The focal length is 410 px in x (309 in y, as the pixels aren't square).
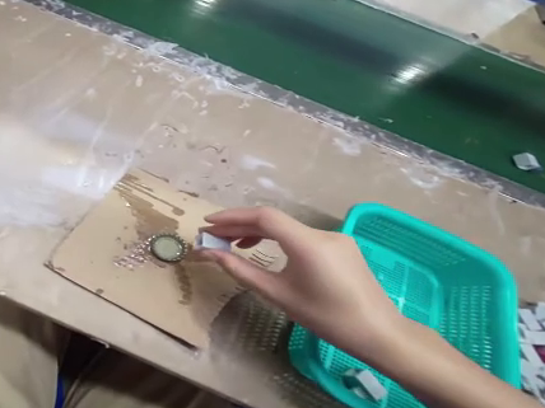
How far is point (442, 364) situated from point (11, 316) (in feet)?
1.043

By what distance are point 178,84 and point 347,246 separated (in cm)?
31.1

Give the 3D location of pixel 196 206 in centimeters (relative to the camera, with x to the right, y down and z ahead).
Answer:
(-6.7, 0.4, 38.6)

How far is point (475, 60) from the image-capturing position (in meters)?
0.871

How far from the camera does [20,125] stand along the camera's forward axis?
322 millimetres

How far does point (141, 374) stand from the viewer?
43.7cm

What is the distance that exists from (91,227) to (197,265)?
0.318ft

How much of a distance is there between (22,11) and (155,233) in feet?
1.273

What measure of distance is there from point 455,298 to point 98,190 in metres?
0.349

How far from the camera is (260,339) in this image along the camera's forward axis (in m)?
0.363

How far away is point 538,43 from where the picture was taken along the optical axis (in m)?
1.029

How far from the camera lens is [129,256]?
1.058 ft

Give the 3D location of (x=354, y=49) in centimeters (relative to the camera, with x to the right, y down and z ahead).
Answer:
(11.5, -31.2, 69.9)

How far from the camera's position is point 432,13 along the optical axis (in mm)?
920

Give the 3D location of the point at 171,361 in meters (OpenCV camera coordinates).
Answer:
(-0.072, 0.154, 0.311)

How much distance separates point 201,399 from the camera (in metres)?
0.450

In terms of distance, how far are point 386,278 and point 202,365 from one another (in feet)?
0.719

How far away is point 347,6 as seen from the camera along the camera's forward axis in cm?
77.2

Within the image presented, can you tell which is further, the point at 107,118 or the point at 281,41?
the point at 281,41
